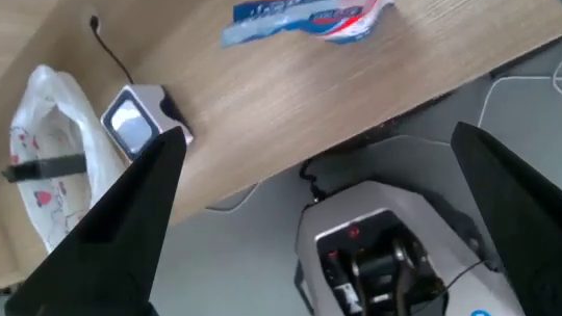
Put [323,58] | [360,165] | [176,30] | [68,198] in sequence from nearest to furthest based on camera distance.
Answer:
[323,58]
[176,30]
[68,198]
[360,165]

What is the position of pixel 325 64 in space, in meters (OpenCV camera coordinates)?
(0.053, -0.111, 0.397)

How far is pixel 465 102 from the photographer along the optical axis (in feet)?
3.312

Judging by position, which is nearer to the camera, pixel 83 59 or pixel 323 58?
pixel 323 58

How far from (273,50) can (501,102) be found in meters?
0.873

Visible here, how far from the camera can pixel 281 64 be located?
423 mm

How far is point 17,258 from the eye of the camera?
0.828m

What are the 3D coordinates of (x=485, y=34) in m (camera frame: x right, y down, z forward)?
(0.199, -0.120, 0.317)

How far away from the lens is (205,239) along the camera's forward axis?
1471mm

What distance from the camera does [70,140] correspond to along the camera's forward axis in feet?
2.160

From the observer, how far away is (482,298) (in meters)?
0.871

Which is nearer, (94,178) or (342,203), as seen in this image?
(94,178)

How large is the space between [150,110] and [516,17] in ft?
1.492

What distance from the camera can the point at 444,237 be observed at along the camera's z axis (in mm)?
932

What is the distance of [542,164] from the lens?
3.158ft

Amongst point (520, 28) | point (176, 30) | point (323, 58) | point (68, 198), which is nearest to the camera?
point (520, 28)

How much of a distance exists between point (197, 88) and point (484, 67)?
0.365 metres

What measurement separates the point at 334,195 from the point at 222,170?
0.643m

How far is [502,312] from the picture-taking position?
2.795 feet

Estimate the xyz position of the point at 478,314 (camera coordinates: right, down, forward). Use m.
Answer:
(0.522, 0.414, 0.876)

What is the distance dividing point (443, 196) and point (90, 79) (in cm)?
101.6

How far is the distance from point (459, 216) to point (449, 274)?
22.1 centimetres

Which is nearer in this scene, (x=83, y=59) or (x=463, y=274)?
(x=83, y=59)
